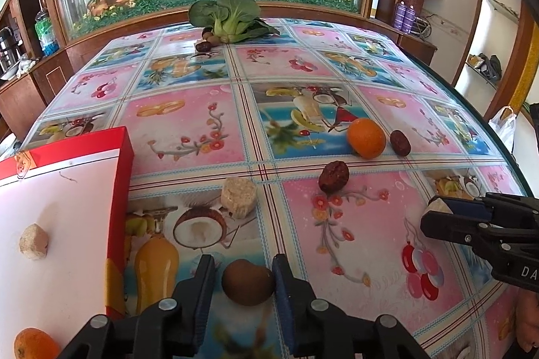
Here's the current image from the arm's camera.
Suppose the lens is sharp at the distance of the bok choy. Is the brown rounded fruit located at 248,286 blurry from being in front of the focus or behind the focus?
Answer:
In front of the focus
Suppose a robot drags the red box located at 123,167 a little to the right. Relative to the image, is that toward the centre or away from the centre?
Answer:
Toward the centre
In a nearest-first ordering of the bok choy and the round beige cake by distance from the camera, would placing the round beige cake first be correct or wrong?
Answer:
Correct
